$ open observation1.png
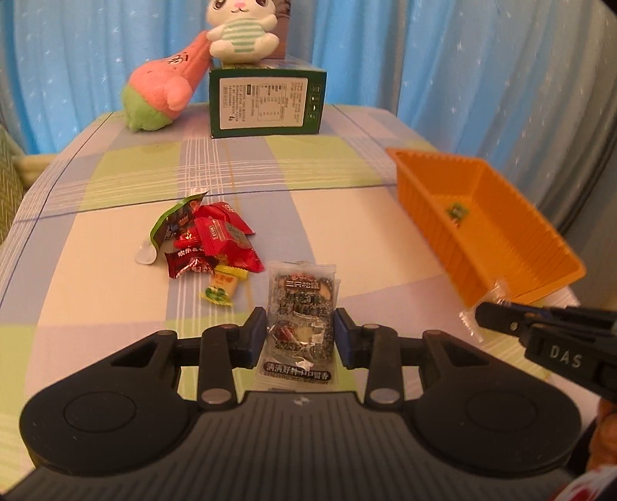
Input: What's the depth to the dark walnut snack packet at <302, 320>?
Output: 15.2 cm.
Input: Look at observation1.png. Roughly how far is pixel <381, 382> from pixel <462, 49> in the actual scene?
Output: 95.6 cm.
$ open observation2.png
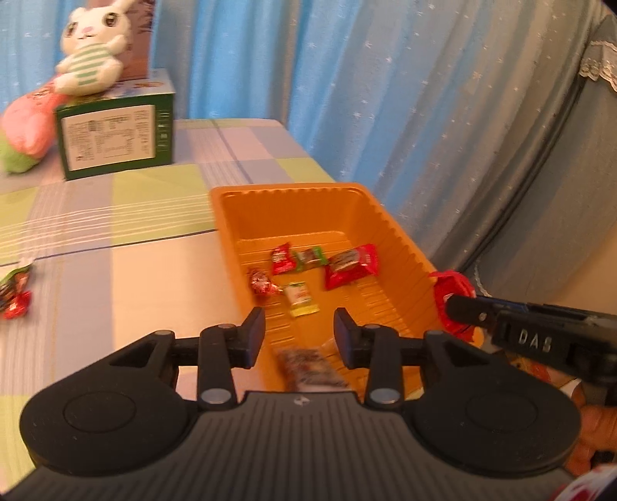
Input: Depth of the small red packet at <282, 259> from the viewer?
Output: 33.1 cm.
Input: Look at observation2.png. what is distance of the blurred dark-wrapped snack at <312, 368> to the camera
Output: 20.5 cm.
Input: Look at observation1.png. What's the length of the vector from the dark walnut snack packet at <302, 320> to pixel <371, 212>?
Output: 25.4 cm.
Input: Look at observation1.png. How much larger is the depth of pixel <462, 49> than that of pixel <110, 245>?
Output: 34.4 cm.
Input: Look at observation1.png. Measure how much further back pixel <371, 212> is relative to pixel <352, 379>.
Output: 16.4 cm.
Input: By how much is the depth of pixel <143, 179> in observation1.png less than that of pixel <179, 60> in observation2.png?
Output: 16.5 cm.
